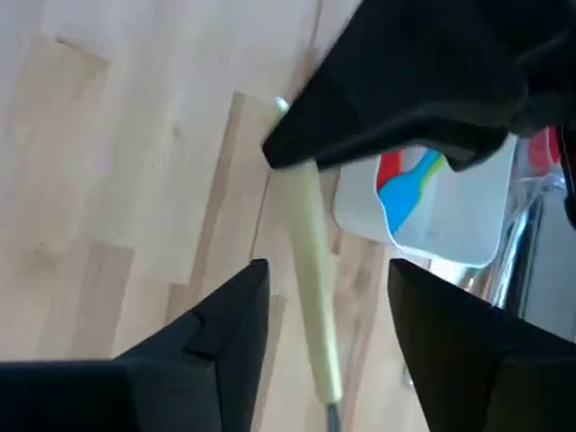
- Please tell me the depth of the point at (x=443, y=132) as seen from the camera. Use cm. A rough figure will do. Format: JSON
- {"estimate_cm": 15}
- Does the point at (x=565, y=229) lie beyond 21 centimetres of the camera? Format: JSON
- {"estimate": true}
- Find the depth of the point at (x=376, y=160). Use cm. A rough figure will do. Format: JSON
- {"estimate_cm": 31}
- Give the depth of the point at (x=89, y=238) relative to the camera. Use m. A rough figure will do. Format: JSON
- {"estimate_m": 0.27}
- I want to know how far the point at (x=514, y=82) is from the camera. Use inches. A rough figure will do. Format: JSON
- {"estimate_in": 4}
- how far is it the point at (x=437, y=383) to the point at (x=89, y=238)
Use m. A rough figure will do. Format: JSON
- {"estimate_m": 0.25}
